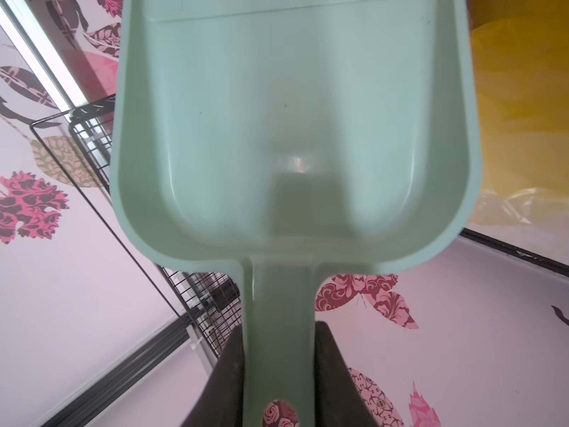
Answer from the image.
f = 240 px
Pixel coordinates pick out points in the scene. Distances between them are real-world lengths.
line length point (228,397) to point (97,102) = 14 in
distance camera to point (55,94) = 10 in
viewer distance to point (296,322) = 3 in
